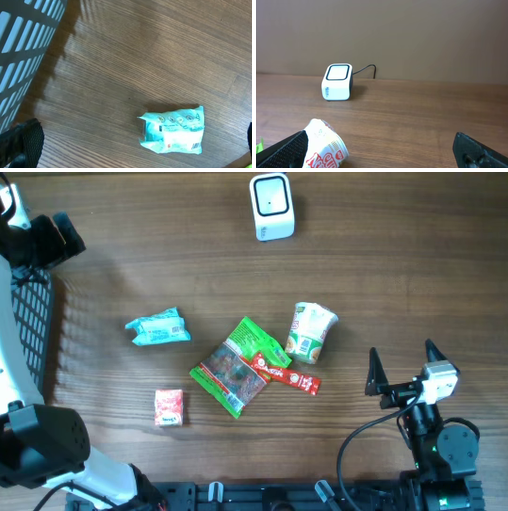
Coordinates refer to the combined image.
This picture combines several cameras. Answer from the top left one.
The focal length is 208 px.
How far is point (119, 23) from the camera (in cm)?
33.7
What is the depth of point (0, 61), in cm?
14.7
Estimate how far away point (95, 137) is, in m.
0.34
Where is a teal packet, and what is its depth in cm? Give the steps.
Position in the image: (173, 129)
Edges: (144, 132), (204, 129)
Apparent size = √((204 − 144)² + (132 − 129)²) = 60 px
True size ≈ 9.8 cm
Distance from the camera = focal length × true size ÷ apparent size = 208 × 9.8 ÷ 60 = 34.0 cm
